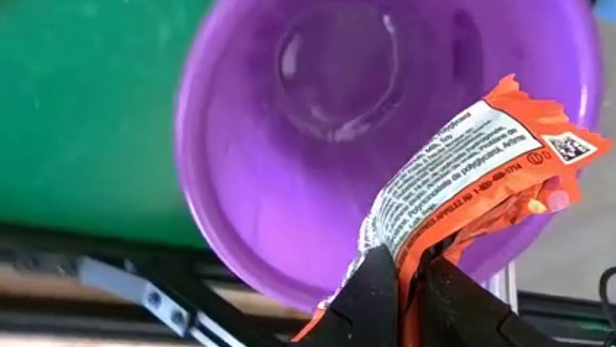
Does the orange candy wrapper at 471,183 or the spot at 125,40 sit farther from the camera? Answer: The spot at 125,40.
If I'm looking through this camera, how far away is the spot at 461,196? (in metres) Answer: 0.088 metres.
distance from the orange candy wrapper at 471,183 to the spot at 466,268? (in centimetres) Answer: 14.0 centimetres.
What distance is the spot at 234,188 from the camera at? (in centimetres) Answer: 20.0 centimetres.
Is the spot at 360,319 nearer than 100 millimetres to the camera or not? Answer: Yep.
